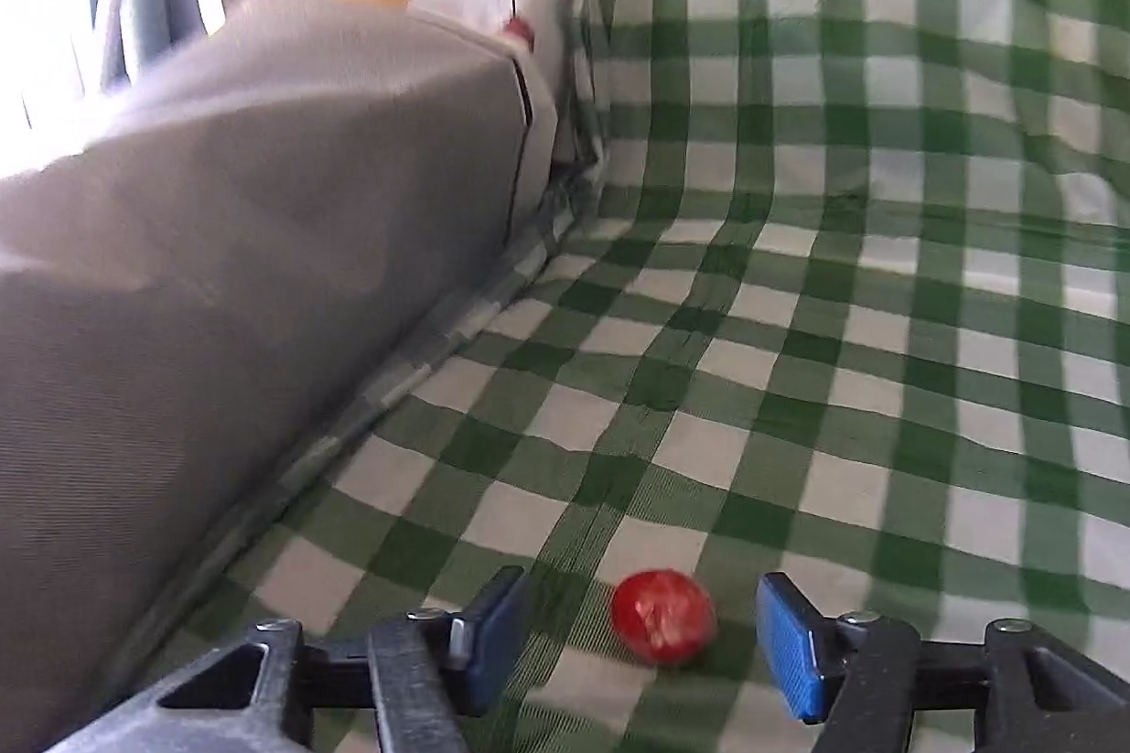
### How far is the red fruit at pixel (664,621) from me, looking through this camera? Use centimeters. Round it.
I'd say 21cm.

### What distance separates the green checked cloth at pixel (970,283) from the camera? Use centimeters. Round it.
Roughly 35cm.

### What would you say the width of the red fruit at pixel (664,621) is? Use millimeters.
Maybe 30mm.

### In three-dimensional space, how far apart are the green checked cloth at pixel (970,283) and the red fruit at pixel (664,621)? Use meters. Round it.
Around 0.27m.

